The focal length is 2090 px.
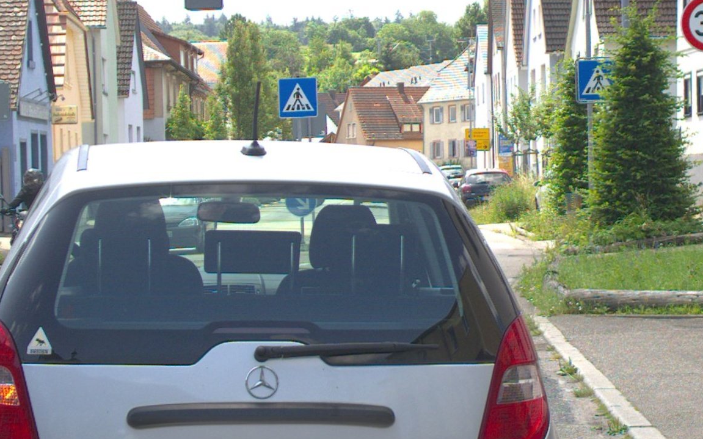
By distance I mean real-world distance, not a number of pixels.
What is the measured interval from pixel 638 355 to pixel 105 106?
50661 mm

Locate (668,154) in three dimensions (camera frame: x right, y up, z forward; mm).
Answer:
(5433, 1111, 35841)

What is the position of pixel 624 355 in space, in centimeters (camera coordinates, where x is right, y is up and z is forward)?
(218, -108, 1670)

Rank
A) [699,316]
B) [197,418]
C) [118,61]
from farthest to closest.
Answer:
1. [118,61]
2. [699,316]
3. [197,418]

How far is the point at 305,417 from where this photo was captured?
538 centimetres

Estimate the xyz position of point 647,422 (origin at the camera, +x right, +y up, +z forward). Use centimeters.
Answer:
(176, -120, 1246)

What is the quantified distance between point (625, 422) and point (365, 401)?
7581 mm

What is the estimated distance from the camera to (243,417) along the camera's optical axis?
17.6ft

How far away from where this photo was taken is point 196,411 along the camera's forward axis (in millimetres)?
5352

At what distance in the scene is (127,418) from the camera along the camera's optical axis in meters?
5.23

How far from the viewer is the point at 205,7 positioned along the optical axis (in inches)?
1766

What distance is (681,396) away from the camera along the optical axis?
542 inches

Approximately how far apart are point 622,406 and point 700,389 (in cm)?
94

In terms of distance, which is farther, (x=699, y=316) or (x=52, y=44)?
(x=52, y=44)

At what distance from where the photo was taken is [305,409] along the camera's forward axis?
212 inches

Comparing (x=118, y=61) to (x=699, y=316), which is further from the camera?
(x=118, y=61)

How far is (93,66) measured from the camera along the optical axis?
64.2 m

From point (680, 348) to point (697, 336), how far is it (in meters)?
1.13

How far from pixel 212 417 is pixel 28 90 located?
39.1 metres

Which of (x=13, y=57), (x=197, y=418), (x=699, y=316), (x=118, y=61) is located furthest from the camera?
(x=118, y=61)

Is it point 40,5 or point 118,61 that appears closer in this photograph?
point 40,5

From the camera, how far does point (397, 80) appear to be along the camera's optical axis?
39.1 metres

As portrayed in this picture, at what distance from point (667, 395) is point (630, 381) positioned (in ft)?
3.16
